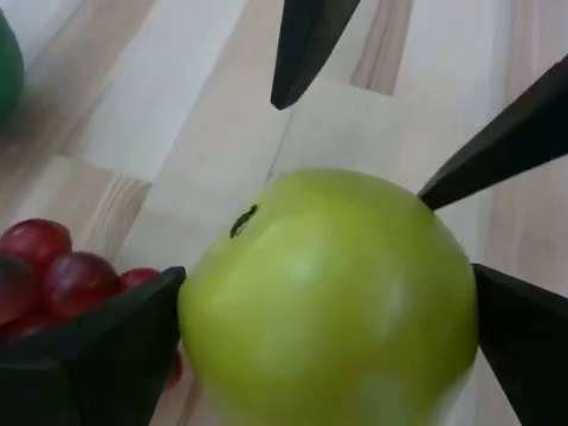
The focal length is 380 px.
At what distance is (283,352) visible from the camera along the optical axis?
7.4 centimetres

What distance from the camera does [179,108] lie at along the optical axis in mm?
177

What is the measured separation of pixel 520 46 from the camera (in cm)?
20.9

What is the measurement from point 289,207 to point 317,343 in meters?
0.03

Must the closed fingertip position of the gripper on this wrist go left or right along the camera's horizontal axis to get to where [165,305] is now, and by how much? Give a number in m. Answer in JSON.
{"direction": "left", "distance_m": 0.040}

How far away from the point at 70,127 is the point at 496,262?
0.19 m

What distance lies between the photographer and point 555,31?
21.6 cm

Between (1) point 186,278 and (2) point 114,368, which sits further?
(1) point 186,278

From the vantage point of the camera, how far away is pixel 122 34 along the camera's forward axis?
19.4cm

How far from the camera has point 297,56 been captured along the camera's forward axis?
0.369 feet

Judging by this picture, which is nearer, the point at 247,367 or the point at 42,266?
the point at 247,367

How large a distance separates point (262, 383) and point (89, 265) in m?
0.06

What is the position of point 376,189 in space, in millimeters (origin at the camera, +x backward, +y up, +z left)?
(-94, 6, -23)

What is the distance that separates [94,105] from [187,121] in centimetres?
4.3

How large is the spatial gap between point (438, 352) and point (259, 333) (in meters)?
0.04

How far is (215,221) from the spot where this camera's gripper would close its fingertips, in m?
0.06

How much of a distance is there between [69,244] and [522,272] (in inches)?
6.54

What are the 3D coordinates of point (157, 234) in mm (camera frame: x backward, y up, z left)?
(-150, -9, 49)

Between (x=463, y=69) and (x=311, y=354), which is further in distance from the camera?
(x=463, y=69)

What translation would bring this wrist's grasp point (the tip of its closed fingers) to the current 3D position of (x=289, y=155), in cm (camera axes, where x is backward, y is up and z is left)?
(-6.1, 4.5, 0.9)

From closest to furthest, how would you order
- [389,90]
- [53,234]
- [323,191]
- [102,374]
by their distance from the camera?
[102,374]
[323,191]
[53,234]
[389,90]

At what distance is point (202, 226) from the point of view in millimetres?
153

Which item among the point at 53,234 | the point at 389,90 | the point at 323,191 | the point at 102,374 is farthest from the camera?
the point at 389,90

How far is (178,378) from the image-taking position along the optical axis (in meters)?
0.12

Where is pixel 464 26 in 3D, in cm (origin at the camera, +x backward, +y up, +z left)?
(-21.3, 10.5, -10.1)

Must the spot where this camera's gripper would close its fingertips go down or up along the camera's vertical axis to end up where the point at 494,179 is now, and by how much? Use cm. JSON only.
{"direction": "up", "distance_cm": 2.9}

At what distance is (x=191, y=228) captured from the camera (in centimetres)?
15.2
